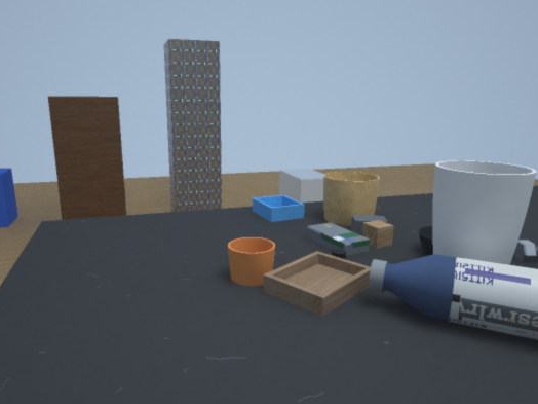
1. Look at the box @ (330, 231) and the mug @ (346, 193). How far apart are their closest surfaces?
5.0 centimeters
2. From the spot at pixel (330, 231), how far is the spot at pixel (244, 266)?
17.9 centimeters
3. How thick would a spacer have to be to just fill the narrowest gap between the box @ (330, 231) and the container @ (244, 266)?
11.0 centimeters
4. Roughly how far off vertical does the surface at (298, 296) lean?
0 deg
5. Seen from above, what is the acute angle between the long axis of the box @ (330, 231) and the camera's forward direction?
29 deg
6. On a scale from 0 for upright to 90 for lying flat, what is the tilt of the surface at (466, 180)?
2 deg
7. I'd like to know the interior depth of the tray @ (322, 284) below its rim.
1.3 centimeters
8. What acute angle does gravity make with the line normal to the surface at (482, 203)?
86 deg
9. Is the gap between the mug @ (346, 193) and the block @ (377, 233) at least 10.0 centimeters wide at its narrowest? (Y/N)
N
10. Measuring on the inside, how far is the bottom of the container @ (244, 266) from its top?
3.6 centimeters
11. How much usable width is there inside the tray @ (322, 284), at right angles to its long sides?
6.3 centimeters
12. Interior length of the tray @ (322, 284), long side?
8.5 centimeters
